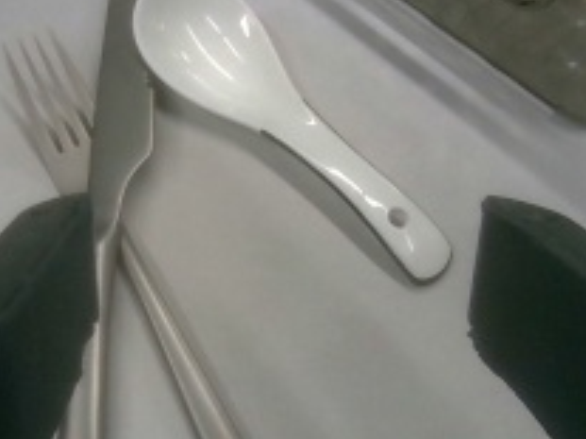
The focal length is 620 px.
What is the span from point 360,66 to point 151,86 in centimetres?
7.5

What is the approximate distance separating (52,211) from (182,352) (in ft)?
0.302

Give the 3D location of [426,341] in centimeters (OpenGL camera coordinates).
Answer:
(3.7, -3.4, -18.1)

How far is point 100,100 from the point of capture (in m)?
0.200

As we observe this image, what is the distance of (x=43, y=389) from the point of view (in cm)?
7.4

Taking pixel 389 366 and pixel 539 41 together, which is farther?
pixel 539 41

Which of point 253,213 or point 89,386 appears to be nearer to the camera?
point 89,386

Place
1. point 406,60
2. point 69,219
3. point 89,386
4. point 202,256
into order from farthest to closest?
point 406,60 → point 202,256 → point 89,386 → point 69,219

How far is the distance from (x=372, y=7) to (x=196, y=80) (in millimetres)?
78

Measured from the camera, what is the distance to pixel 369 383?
175 millimetres

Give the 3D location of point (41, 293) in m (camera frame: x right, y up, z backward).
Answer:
(-0.031, -0.009, -0.073)

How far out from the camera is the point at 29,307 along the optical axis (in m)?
0.069

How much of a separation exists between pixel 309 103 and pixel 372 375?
9.4 cm

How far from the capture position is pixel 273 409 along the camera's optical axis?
170 millimetres

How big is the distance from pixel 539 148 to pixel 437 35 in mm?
56

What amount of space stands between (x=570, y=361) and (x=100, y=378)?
0.125 meters

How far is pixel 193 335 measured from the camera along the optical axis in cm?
17.7

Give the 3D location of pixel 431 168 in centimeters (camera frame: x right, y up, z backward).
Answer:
(4.4, 1.7, -20.6)

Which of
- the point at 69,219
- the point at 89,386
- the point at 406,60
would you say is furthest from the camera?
the point at 406,60

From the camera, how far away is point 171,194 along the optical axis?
19.7 cm

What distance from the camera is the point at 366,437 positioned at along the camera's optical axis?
16.8 centimetres

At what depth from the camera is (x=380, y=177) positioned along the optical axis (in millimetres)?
193

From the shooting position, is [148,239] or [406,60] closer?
[148,239]
